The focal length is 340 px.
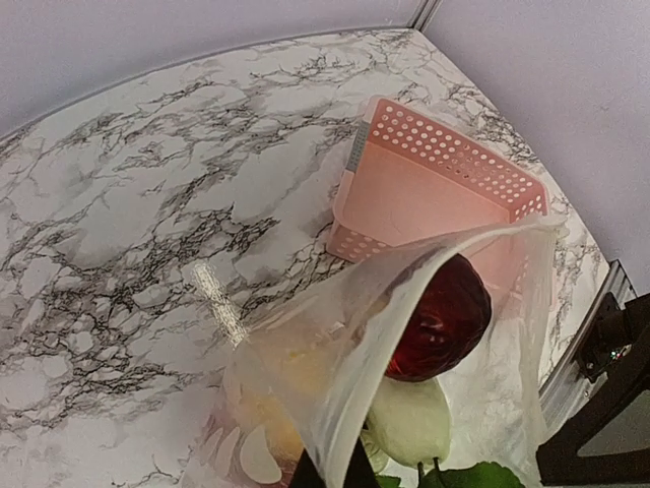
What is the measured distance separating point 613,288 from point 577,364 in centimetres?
23.7

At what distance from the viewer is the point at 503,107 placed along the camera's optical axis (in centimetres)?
65.9

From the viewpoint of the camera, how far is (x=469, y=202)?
1.594 feet

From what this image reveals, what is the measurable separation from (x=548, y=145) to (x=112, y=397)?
2.765 feet

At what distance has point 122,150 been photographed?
37.0 cm

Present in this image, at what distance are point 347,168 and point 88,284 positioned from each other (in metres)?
0.30

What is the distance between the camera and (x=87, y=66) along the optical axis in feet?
1.20

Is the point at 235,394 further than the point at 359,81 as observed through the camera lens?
No

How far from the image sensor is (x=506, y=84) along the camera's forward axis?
627 mm

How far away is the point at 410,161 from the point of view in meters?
0.48

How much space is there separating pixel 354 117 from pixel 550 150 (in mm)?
449

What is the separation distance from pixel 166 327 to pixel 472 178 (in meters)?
0.45

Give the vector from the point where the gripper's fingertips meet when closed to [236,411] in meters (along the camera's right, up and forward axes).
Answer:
(-0.092, -0.100, 0.203)

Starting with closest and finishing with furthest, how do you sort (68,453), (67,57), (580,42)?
(68,453) → (67,57) → (580,42)

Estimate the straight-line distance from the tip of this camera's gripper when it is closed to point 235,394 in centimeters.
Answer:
24.0

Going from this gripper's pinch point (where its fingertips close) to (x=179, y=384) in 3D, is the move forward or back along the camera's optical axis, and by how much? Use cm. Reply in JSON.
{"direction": "forward", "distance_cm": 20.0}

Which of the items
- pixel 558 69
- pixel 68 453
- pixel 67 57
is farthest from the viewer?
pixel 558 69

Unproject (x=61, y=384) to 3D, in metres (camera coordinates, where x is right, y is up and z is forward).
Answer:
(-0.272, -0.135, 0.254)

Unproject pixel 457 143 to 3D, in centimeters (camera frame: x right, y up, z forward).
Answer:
(17.3, 14.7, 43.5)

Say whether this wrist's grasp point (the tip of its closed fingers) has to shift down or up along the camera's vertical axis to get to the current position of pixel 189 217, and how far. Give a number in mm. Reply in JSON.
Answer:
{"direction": "up", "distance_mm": 91}

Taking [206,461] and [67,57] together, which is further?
[67,57]

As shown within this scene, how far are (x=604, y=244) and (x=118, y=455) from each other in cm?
89.5

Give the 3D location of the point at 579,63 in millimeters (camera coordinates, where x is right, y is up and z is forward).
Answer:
(477, 360, 472)

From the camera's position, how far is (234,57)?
0.48m

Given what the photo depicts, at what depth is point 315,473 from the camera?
6.4 centimetres

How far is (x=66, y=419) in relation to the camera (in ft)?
0.80

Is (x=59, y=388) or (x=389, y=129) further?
(x=389, y=129)
